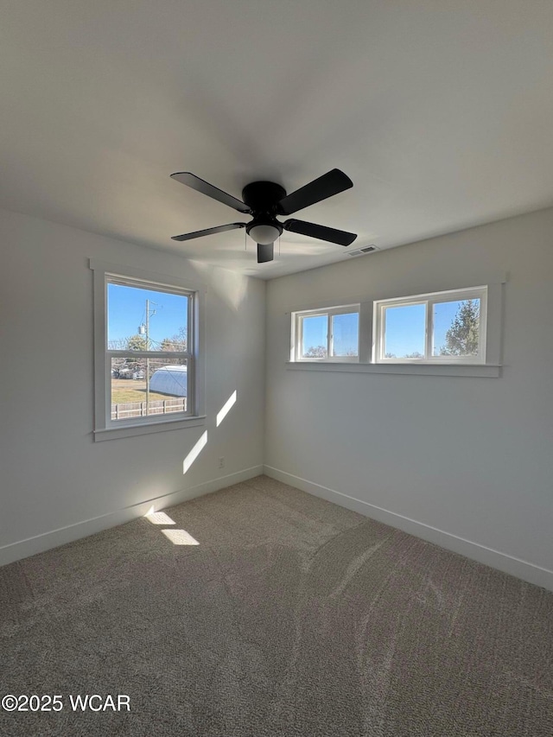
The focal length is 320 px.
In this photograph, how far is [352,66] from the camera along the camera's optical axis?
116cm

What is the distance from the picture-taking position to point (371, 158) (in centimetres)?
168

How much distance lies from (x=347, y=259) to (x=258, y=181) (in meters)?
1.68

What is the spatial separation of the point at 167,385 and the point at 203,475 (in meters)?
1.10

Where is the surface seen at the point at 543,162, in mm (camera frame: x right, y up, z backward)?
(1389, 1068, -1676)

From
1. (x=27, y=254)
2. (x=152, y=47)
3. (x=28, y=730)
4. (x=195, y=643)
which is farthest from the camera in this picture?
(x=27, y=254)

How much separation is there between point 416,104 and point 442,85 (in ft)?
0.36

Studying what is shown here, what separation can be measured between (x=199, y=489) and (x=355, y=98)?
352 cm

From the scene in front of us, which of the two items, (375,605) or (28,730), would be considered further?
(375,605)

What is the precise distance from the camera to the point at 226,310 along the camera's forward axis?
148 inches

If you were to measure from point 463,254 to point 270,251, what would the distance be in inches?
61.3

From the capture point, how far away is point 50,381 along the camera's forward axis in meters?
2.52

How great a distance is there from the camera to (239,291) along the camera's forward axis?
3896mm

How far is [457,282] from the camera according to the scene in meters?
2.60

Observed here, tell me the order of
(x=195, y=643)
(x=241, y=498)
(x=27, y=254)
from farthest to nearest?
(x=241, y=498) > (x=27, y=254) > (x=195, y=643)

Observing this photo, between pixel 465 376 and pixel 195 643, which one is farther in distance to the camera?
pixel 465 376

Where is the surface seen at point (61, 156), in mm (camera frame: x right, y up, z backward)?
(-1116, 1100, -1677)

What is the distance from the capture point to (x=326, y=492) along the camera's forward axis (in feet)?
11.6

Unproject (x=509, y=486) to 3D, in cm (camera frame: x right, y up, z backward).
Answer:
(171, -87, -236)

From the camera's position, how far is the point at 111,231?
8.72 ft

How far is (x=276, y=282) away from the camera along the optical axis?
4.07 m

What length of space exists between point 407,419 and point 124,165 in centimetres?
278
